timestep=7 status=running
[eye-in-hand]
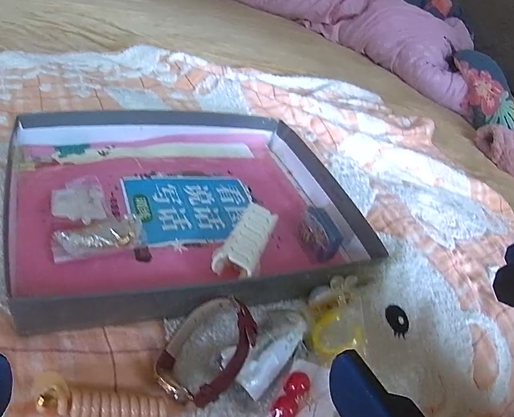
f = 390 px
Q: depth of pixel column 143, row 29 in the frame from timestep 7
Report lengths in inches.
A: about 31 inches
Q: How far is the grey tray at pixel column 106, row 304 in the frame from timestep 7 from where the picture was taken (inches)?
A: about 8 inches
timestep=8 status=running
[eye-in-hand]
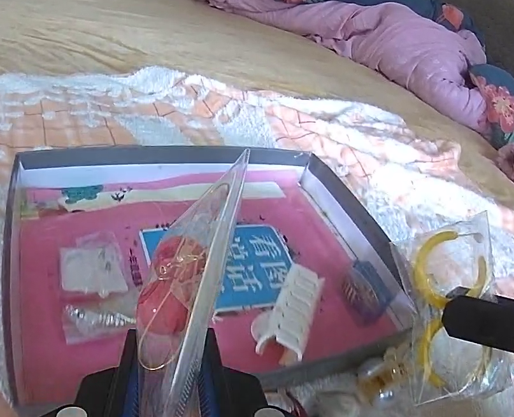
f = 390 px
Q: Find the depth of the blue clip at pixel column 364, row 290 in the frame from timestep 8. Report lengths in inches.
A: about 12 inches
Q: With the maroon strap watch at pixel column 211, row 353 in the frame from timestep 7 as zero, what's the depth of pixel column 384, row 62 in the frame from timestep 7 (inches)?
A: about 37 inches
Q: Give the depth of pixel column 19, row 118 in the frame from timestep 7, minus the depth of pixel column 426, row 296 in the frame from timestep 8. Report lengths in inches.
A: 6 inches
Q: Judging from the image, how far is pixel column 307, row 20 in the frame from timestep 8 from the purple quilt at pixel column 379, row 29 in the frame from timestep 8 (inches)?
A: about 12 inches
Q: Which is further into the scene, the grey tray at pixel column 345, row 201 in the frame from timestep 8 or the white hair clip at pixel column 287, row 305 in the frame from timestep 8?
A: the grey tray
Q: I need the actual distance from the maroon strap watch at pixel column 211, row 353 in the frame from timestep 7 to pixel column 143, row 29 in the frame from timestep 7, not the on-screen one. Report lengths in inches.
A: about 30 inches
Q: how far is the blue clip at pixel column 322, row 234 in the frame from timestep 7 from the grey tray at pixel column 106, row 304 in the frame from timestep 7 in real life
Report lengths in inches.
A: about 8 inches
